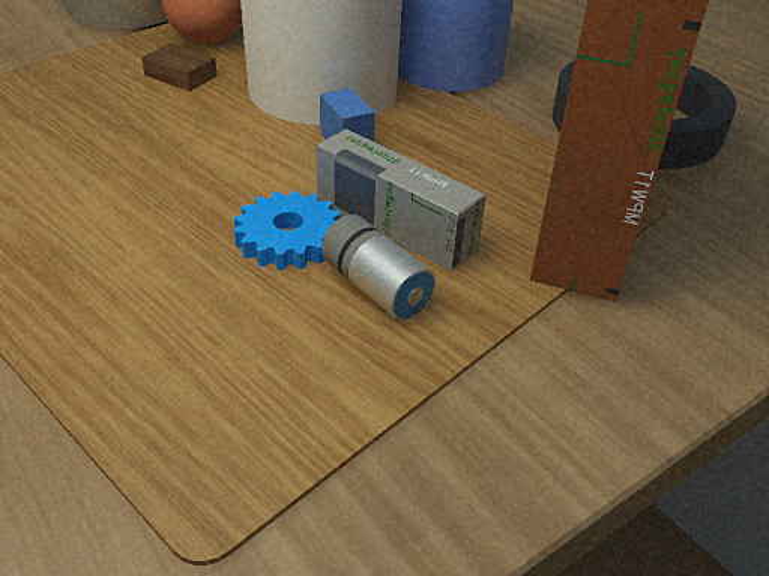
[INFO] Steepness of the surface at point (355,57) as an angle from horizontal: 90 deg
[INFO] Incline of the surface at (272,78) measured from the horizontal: 90 deg
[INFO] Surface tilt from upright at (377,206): 0 deg
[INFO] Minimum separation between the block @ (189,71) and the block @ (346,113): 9.7 cm
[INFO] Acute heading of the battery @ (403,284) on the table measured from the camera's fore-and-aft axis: 41 deg
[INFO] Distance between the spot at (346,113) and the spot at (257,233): 9.9 cm
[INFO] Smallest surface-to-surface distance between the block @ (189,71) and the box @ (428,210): 14.2 cm
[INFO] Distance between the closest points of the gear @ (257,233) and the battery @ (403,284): 0.5 cm
